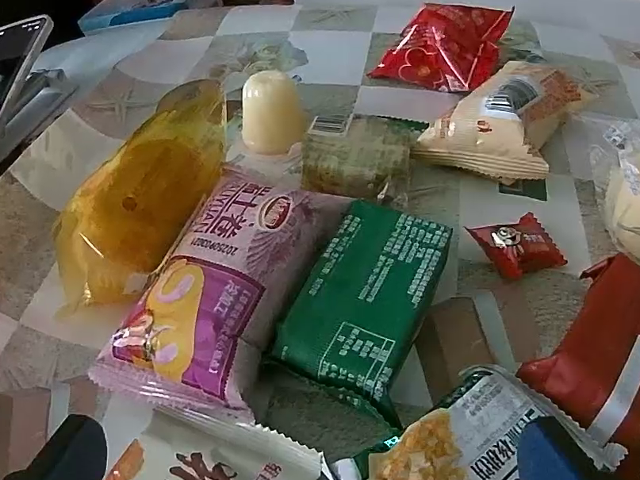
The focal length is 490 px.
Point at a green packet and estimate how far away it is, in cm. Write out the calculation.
Position in the image: (367, 299)
Endpoints: (297, 292), (419, 329)
Size in the image = sqrt((419 - 297)**2 + (329 - 292)**2) = 127 px
True size ~ 4.3 cm
Distance = focal length * true size / size in the image = 490 * 4.3 / 127 = 16.6 cm
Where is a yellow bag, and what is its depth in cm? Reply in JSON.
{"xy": [145, 204], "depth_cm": 18.2}
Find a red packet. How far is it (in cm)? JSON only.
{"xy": [613, 347], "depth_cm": 13.8}
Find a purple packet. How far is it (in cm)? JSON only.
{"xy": [224, 283], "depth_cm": 15.6}
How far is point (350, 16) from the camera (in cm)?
33.4
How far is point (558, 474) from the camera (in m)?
0.083
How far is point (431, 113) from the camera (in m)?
0.262
